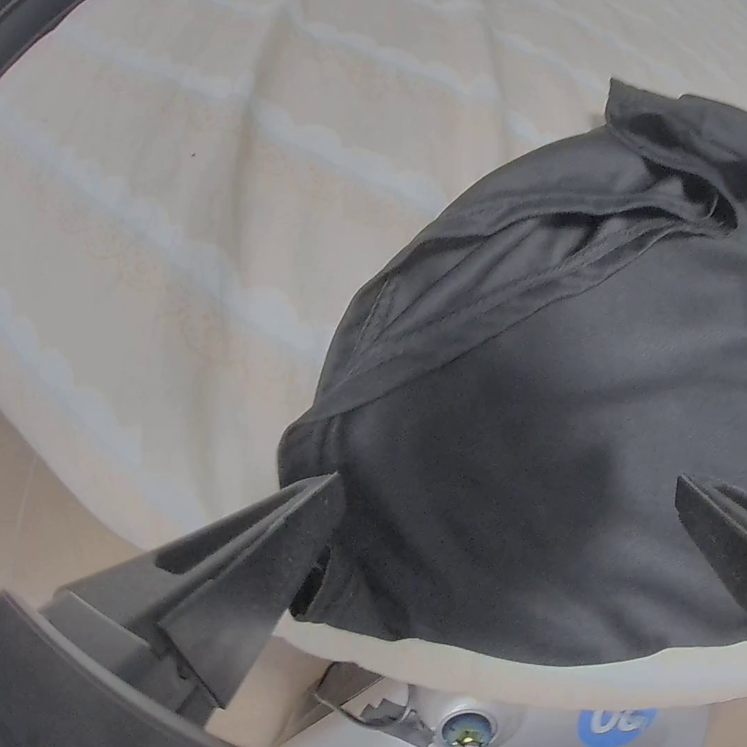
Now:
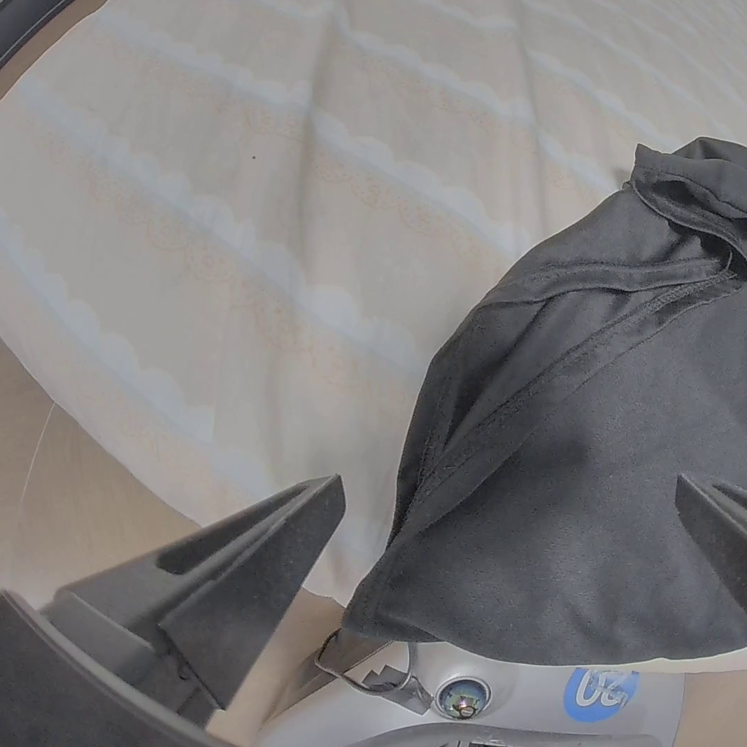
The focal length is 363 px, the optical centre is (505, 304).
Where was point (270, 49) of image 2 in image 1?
[220, 46]
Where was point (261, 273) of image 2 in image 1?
[192, 276]
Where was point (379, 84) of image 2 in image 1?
[330, 72]
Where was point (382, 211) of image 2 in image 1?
[326, 202]
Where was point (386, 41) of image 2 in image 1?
[340, 30]
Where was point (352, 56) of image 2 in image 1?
[303, 46]
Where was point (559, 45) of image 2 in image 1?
[528, 26]
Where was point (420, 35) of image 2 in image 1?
[377, 22]
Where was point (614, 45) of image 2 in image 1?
[589, 25]
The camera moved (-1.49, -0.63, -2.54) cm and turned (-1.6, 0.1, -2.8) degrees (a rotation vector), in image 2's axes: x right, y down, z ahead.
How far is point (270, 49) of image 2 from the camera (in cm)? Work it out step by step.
In image 1: (220, 46)
Lens distortion: too large to triangulate
Depth by eye ≈ 16.9 cm
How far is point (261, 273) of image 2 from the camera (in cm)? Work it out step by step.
In image 1: (192, 276)
Lens distortion: too large to triangulate
Depth by eye ≈ 13.5 cm
